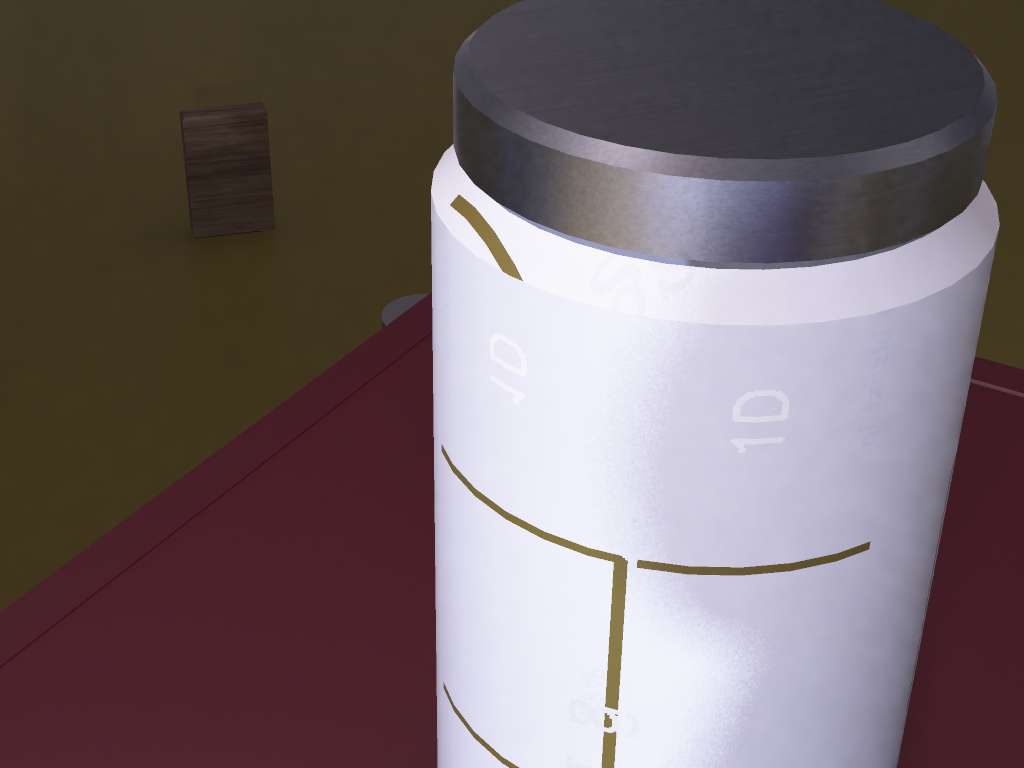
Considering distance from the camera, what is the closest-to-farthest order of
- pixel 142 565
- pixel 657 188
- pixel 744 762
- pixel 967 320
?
pixel 657 188 → pixel 967 320 → pixel 744 762 → pixel 142 565

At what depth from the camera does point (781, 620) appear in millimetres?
230

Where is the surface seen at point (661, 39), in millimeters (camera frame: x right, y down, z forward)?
(21, -49, 233)

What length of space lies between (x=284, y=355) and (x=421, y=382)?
2.262m

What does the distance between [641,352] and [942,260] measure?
4.2cm

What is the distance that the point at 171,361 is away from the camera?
2641 millimetres

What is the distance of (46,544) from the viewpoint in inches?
87.65

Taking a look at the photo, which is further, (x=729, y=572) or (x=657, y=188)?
(x=729, y=572)

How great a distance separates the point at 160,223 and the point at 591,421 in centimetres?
294.2

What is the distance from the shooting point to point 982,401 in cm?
42.4

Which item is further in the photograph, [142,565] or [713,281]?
[142,565]

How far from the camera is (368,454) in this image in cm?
39.9

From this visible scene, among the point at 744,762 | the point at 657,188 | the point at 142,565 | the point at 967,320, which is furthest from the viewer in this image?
the point at 142,565

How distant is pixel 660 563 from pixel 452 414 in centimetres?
3.8

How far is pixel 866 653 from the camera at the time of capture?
242mm

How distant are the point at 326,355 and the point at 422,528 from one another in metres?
2.309

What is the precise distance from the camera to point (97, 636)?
0.340 metres

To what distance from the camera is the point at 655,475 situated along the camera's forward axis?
217 mm

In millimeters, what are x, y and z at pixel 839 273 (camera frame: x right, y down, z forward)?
(41, -14, 207)

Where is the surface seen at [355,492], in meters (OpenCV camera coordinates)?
(-0.037, 0.025, 0.385)

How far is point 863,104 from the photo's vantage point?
0.213 meters

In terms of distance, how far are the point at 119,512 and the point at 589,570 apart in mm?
2142
